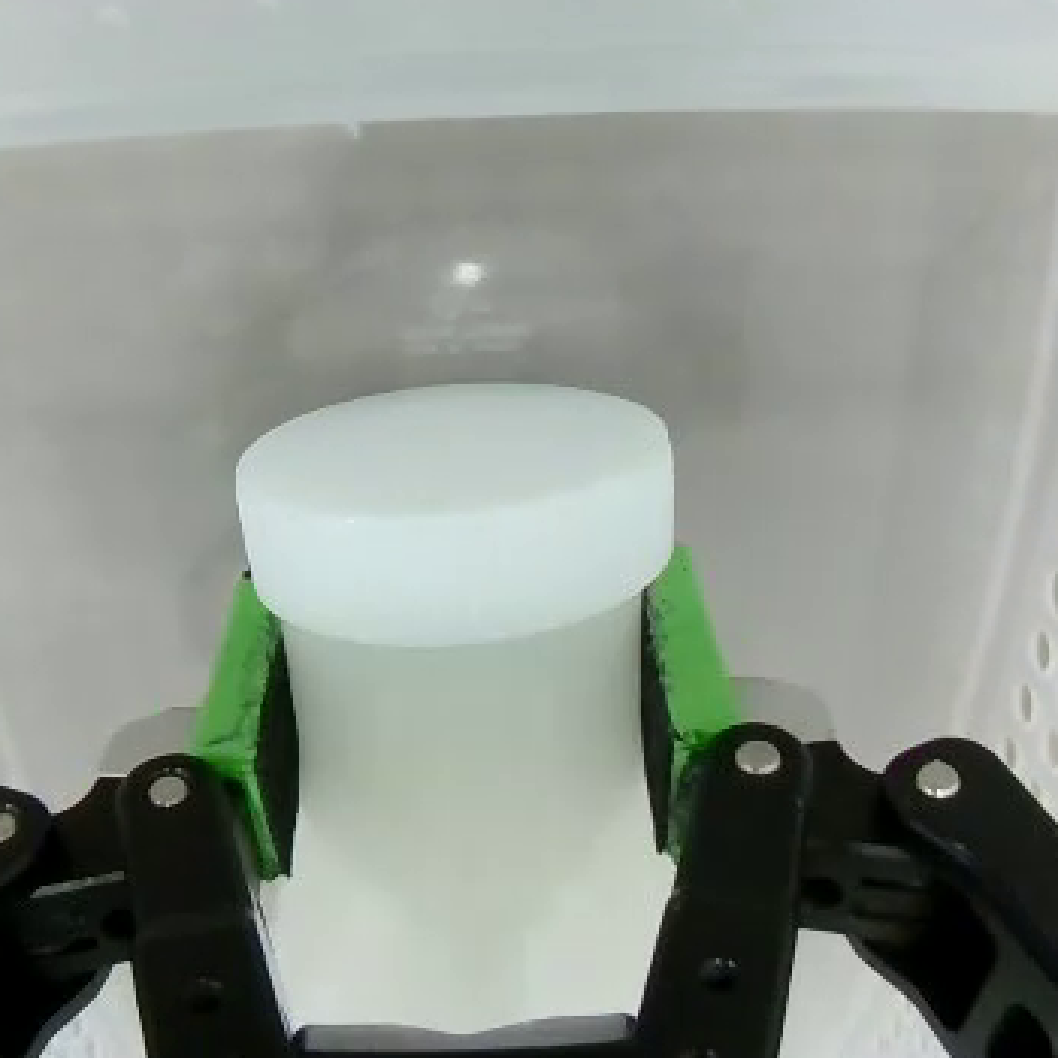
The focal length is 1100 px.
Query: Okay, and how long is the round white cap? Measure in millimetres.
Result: That's around 52 mm.
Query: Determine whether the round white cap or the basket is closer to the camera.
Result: The round white cap is closer to the camera.
